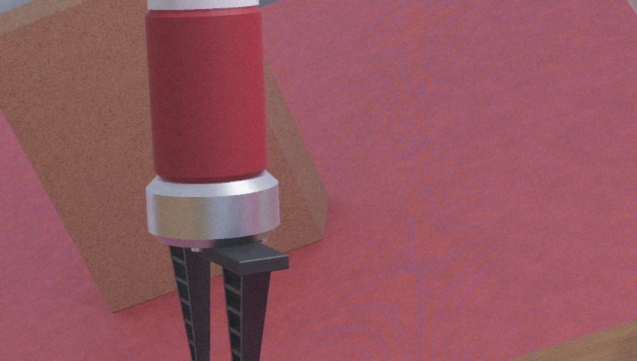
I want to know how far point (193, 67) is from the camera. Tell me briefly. The depth at point (193, 67) is 0.56 meters.
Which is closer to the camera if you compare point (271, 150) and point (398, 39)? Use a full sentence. Comparing how far point (271, 150) and point (398, 39) are from the camera, the nearer is point (271, 150).
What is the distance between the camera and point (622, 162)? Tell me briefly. The distance between the lens and point (622, 162) is 2.97 meters.
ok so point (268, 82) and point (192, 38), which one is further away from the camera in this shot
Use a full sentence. Between point (268, 82) and point (192, 38), the one lying at greater depth is point (268, 82).
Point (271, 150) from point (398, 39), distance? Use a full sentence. A string stretched from point (271, 150) to point (398, 39) would measure 1.33 meters.
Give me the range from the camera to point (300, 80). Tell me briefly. Point (300, 80) lies at roughly 4.42 meters from the camera.
